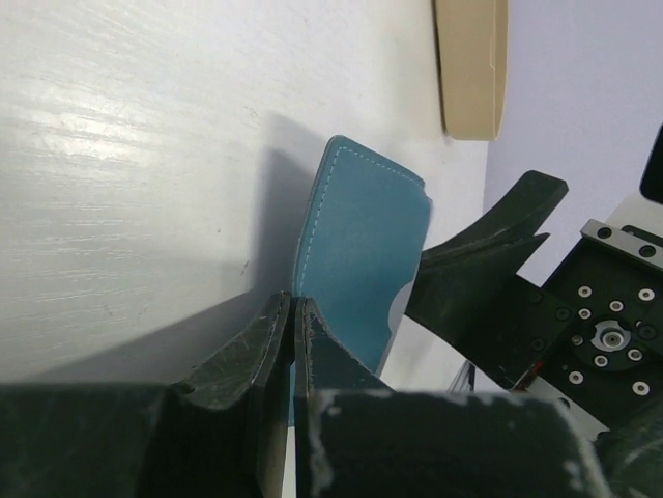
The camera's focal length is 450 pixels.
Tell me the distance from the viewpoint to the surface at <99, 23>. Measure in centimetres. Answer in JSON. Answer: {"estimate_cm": 9.4}
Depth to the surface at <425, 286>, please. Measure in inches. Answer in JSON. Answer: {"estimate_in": 7.8}
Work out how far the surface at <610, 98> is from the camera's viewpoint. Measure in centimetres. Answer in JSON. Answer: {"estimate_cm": 67.8}
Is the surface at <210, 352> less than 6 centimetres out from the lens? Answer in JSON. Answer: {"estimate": false}
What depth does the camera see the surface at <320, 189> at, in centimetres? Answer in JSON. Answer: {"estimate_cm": 14.7}
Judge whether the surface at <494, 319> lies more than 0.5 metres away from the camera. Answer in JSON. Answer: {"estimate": false}
